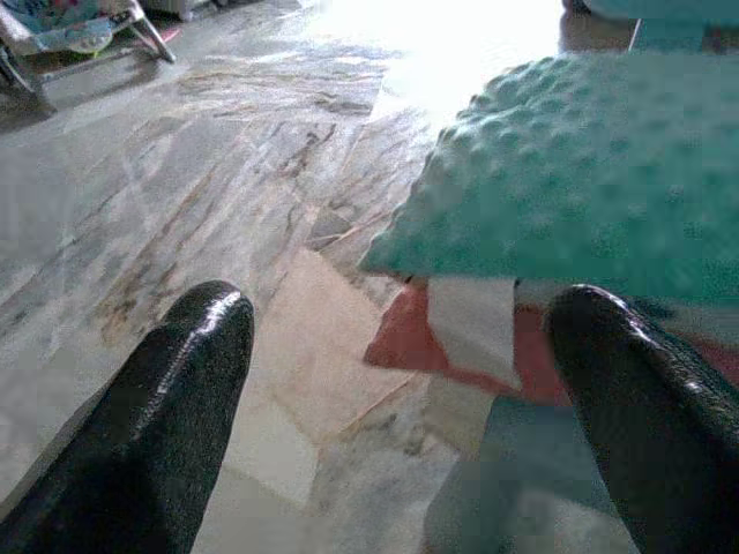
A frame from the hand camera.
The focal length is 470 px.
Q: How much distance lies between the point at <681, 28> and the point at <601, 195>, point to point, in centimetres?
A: roughly 23.3 cm
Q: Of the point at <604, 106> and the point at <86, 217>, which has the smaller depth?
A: the point at <604, 106>
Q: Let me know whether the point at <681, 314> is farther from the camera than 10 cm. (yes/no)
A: yes
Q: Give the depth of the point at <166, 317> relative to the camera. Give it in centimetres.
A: roughly 8.3 cm
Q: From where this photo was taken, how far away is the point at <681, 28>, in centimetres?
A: roughly 35.8 cm
